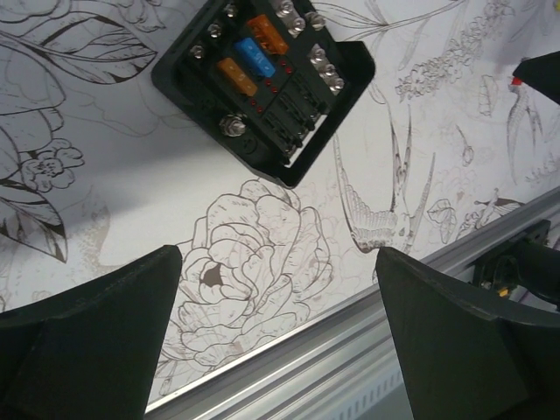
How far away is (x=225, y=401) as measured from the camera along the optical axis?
248mm

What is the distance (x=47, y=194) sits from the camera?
14.9 centimetres

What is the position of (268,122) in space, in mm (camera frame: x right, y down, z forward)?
(-6, -45, 174)

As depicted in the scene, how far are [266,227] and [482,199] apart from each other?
0.29 metres

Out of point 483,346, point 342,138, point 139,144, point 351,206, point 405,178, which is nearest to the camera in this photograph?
point 483,346

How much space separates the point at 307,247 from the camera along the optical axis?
0.25 meters

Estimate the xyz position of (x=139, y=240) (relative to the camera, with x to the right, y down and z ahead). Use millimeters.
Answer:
(-74, 15, 179)

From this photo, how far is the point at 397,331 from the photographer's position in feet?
0.40

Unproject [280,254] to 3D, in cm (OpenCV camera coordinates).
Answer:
(0.0, 3.0, 23.7)

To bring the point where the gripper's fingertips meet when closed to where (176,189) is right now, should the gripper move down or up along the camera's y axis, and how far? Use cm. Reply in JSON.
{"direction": "up", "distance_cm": 3.0}

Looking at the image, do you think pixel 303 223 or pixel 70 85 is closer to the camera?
pixel 70 85

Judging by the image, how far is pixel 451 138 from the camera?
316 millimetres

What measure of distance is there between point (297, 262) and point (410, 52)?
0.577ft

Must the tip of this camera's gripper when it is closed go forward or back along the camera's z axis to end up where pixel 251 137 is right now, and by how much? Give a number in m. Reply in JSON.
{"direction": "forward", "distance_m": 0.032}

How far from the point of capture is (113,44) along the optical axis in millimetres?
147

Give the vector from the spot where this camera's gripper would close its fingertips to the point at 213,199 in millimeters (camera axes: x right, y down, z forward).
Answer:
(-32, -25, 46)

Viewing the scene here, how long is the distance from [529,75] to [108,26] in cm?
32.5

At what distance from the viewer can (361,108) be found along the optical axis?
0.24 m

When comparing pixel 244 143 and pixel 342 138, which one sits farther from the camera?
pixel 342 138

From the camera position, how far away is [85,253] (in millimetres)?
165

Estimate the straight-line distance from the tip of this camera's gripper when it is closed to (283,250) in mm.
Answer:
90

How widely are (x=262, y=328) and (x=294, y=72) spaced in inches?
6.89

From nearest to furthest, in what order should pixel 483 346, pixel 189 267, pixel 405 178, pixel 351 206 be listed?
pixel 483 346 → pixel 189 267 → pixel 351 206 → pixel 405 178

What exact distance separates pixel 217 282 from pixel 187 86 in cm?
11.8

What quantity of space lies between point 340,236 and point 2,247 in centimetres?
20.7

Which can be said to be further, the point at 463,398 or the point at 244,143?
the point at 244,143

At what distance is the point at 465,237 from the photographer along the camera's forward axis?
393 millimetres
